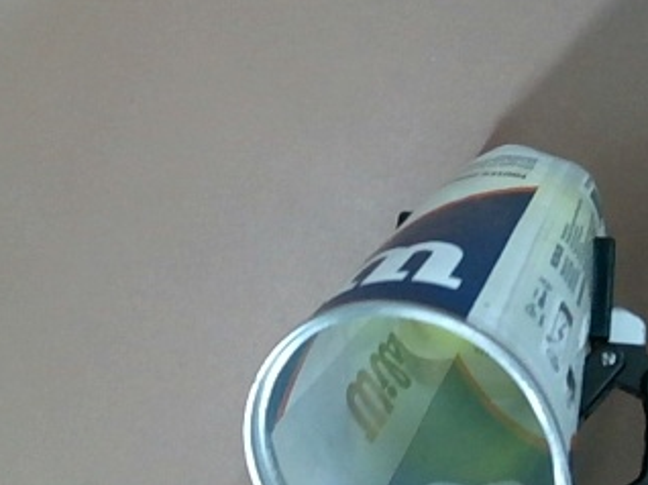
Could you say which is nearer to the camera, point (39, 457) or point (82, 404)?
point (82, 404)

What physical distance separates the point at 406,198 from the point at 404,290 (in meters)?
0.201

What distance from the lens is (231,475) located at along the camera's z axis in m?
0.484

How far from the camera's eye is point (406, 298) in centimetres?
17.1

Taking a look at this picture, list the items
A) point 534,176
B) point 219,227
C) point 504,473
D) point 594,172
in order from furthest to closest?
point 219,227 → point 594,172 → point 534,176 → point 504,473

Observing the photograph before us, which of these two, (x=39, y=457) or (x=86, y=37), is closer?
(x=86, y=37)

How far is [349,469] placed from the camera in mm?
199

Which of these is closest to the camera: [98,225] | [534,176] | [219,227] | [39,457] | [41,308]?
[534,176]

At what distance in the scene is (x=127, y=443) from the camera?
508mm

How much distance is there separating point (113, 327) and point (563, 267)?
0.332 m

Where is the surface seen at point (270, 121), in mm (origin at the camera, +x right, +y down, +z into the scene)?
(-26, -59, 387)

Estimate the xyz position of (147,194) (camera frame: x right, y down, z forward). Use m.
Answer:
(-0.094, -0.026, 0.432)

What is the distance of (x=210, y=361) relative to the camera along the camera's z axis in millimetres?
457

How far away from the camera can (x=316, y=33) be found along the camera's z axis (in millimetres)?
362

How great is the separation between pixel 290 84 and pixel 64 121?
0.456 feet

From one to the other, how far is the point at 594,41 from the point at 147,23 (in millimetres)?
213

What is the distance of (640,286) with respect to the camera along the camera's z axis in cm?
34.4

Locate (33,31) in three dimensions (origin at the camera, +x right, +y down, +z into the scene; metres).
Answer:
(-0.152, -0.111, 0.423)

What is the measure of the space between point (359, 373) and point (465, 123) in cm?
17.3

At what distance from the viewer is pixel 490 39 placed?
0.333m

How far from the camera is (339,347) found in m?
0.206

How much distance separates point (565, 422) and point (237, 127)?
264 millimetres
